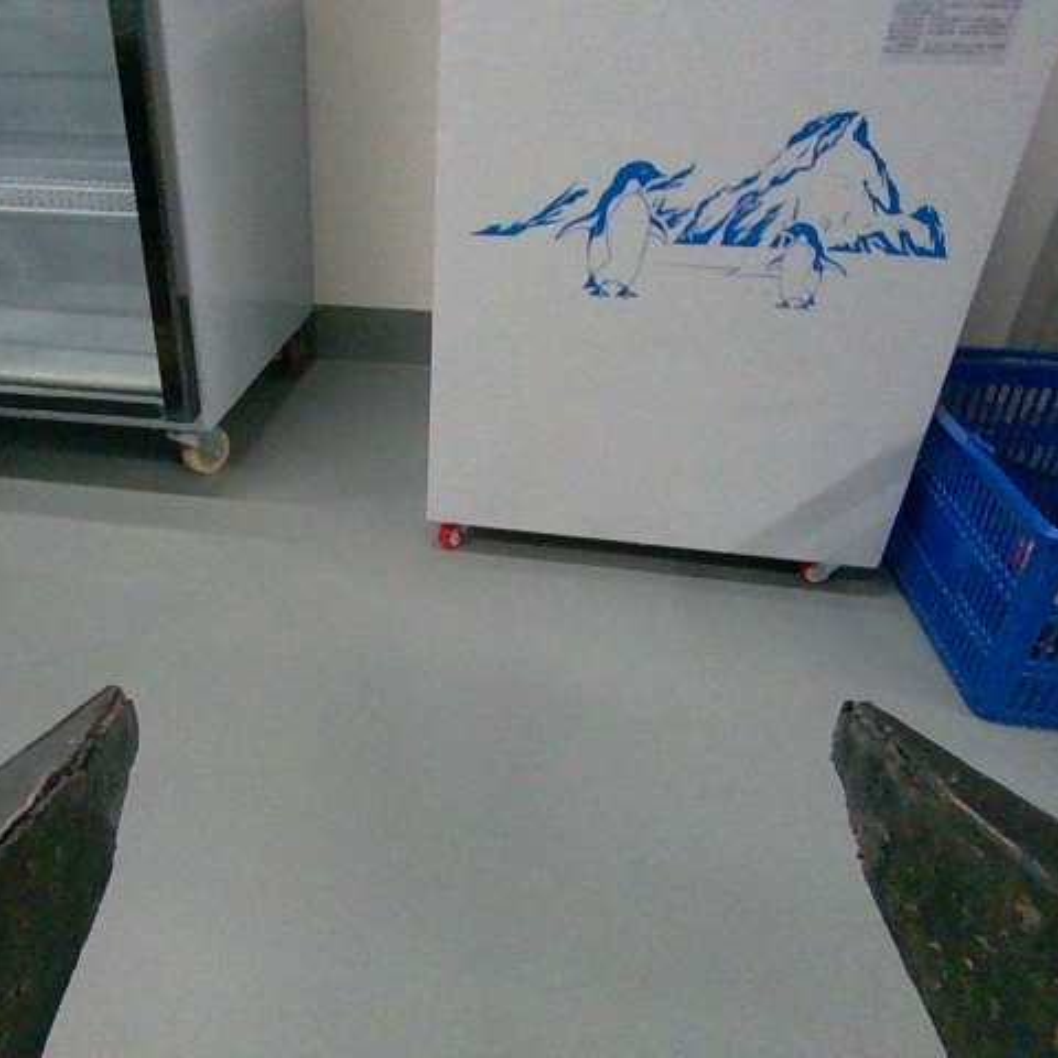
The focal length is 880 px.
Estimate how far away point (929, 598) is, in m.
0.89
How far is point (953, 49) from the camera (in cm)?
69.2
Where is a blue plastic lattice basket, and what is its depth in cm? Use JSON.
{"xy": [1001, 545], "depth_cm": 79.0}
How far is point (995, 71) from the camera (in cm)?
69.3
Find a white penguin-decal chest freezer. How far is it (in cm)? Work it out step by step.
Location: (717, 219)
Edges: (437, 268), (975, 283)
Size in the image = √((975 - 437)² + (283 - 268)²) = 538 px
True size ≈ 48.4 cm
Depth = focal length · true size / size in the image = 880 · 48.4 / 538 = 79.2 cm
